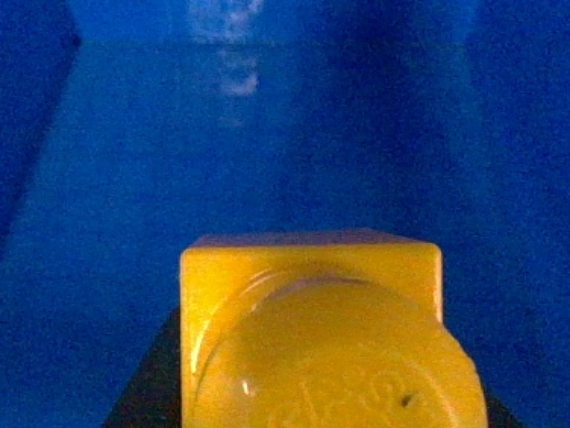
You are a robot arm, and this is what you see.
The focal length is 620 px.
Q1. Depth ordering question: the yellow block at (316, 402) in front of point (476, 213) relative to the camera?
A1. yes

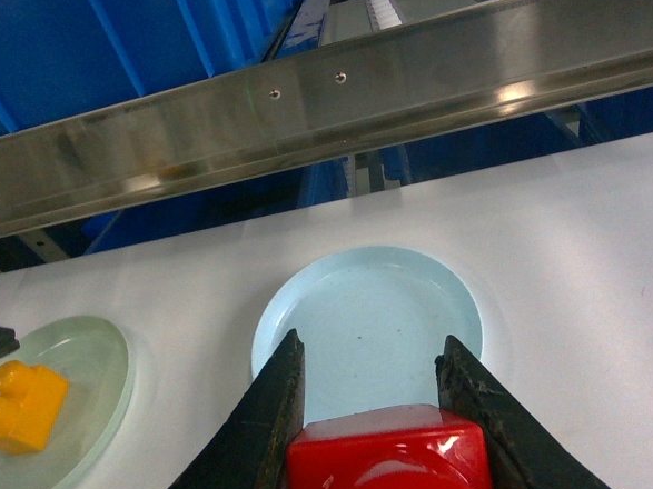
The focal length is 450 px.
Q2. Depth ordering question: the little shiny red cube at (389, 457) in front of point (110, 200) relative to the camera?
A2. yes

